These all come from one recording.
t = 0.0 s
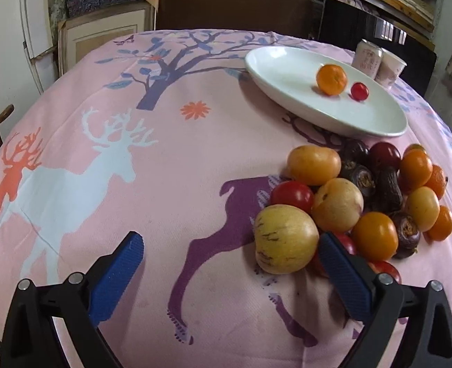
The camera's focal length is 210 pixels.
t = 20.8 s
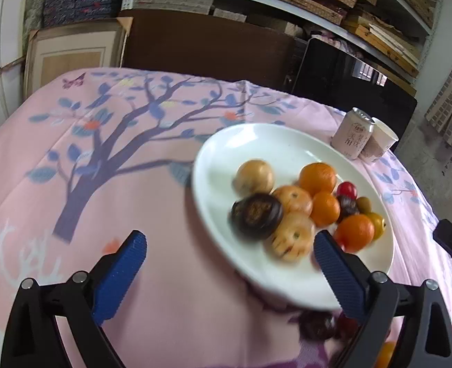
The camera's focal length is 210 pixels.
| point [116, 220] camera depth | 175 mm |
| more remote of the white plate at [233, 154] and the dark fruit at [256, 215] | The white plate |
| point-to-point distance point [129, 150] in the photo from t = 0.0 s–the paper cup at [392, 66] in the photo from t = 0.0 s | 536 mm |
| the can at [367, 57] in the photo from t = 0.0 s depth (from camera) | 322 mm |
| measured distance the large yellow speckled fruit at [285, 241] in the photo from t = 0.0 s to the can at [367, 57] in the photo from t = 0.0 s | 461 mm |
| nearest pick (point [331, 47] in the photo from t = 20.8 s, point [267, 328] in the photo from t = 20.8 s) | Point [267, 328] in the photo from t = 20.8 s |
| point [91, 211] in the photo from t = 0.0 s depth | 138 mm |
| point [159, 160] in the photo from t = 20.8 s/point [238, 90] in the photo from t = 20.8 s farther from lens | Point [238, 90] in the photo from t = 20.8 s |
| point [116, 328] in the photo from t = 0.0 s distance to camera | 94 mm |
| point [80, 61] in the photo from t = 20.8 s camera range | 731 mm |
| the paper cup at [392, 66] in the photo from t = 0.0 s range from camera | 314 mm |
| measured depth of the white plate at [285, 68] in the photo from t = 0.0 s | 304 mm |
